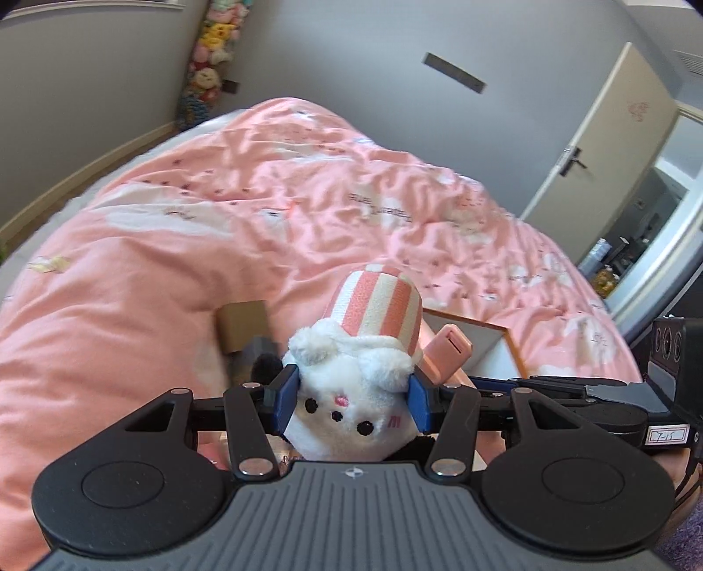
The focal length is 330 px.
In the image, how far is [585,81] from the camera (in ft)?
4.742

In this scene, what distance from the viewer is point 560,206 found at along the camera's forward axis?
1.994 m

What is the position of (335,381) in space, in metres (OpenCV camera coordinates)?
(-0.007, 0.037, 0.135)

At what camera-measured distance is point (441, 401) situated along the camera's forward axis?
0.338 feet

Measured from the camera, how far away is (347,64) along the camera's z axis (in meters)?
1.692

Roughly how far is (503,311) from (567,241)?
205.4cm

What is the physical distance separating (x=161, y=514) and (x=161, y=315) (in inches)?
11.76

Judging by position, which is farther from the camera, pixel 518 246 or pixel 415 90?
pixel 415 90

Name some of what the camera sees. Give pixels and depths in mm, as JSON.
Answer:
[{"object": "plush", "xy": [352, 395], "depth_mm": 132}, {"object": "door", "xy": [602, 132], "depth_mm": 1569}, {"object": "bed", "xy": [154, 264], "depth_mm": 327}]

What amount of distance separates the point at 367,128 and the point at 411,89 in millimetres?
392

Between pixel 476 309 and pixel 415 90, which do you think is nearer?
pixel 476 309

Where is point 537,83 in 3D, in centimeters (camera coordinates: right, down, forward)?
(121.4, -137.8, 156.2)

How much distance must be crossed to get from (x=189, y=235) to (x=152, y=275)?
92mm

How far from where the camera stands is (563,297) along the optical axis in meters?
0.915

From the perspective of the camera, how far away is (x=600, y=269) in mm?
3493

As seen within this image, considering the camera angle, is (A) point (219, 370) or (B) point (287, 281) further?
(B) point (287, 281)

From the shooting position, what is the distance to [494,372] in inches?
18.85

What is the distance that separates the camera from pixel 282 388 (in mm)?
111
